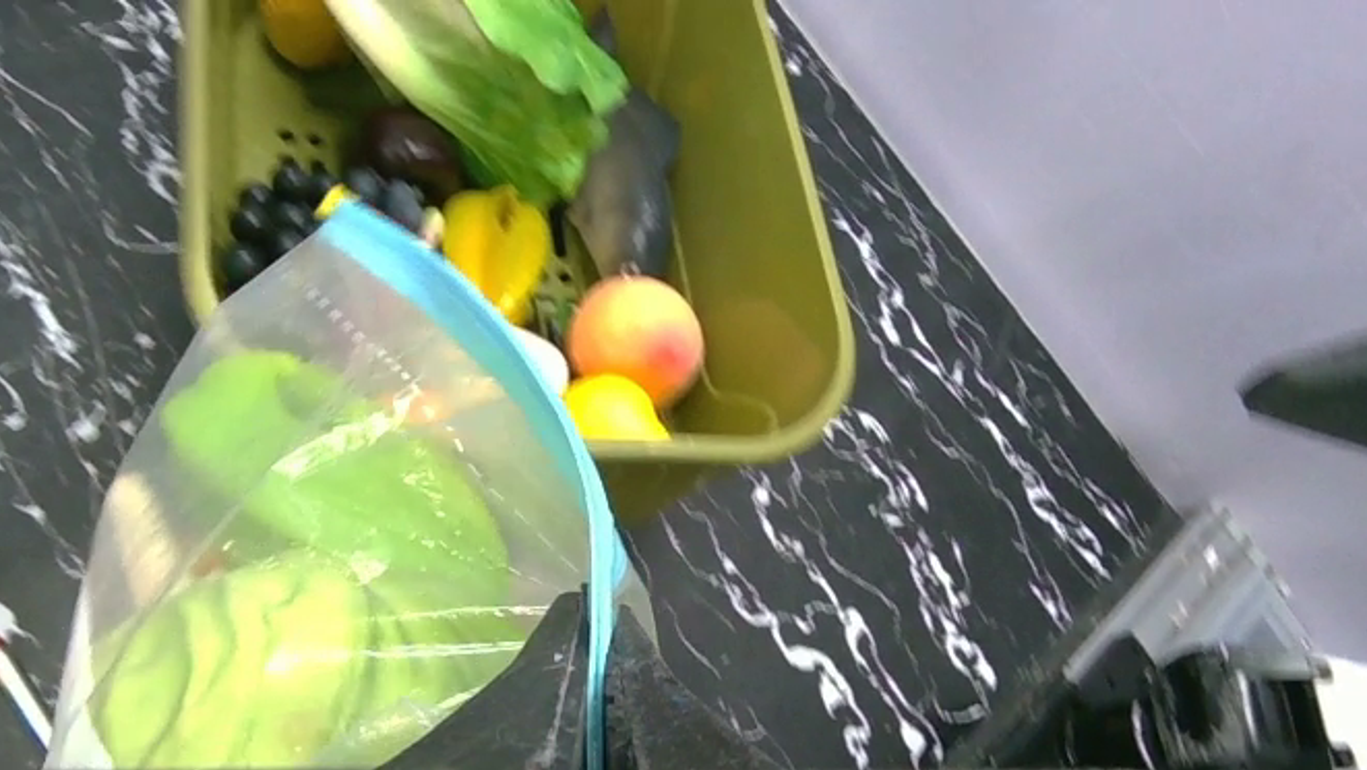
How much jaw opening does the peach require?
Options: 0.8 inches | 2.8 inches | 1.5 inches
2.8 inches
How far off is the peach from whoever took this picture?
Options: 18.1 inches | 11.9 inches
18.1 inches
